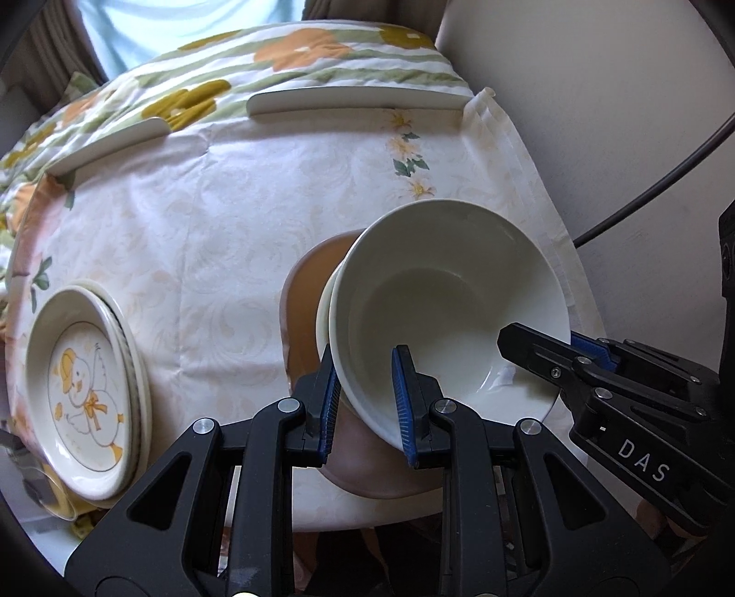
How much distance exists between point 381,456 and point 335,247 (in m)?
0.110

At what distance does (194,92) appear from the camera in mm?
516

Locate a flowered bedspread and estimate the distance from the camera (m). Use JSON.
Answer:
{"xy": [299, 50], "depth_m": 0.613}

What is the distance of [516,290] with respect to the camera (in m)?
0.136

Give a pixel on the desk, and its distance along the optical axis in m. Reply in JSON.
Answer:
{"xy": [206, 239], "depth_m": 0.208}

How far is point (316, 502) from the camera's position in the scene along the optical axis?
148 millimetres

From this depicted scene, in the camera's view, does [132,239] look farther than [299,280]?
Yes

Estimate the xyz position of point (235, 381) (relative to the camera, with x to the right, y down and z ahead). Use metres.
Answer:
(-0.092, 0.070, 0.174)

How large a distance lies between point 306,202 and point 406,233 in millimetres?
133

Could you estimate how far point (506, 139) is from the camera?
226 millimetres

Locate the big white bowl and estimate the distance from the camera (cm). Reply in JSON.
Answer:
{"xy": [450, 312], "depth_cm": 15.5}

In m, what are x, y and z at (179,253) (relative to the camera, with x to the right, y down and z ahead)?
(-0.160, -0.024, 0.201)

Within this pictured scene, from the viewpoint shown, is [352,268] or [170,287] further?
[170,287]

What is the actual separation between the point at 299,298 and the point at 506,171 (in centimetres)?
22.6

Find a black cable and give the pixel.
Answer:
[655,189]

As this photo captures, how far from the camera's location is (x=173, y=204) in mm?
216

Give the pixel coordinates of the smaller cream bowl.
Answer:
[325, 316]

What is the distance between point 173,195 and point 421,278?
243 millimetres

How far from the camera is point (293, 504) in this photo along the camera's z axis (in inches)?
5.73

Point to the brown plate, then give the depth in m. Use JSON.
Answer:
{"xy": [302, 299], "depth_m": 0.138}

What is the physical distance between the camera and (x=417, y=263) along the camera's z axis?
146 millimetres

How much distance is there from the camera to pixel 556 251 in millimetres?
195

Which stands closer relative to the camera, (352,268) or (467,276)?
(352,268)
